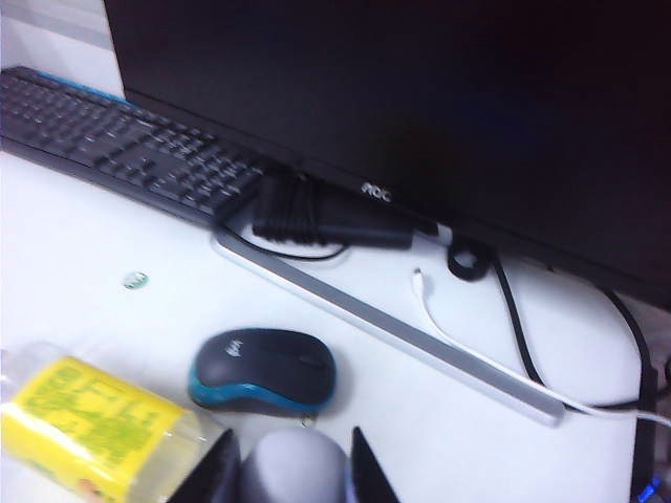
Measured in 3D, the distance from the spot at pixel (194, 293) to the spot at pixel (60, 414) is 15.4 centimeters.
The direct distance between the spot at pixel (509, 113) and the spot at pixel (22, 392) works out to 30.5 centimeters.
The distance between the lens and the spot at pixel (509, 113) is 27.2 centimeters.
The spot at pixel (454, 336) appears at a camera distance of 37.0 centimeters.
